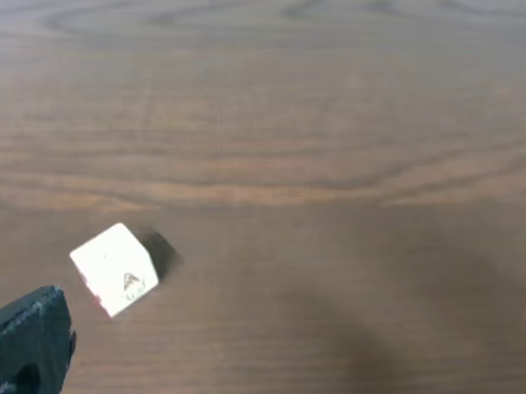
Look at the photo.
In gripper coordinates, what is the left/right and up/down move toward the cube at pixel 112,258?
96 mm to the left and 83 mm down
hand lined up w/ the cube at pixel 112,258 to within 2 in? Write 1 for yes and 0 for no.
0
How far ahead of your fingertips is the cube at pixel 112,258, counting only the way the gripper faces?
129 mm
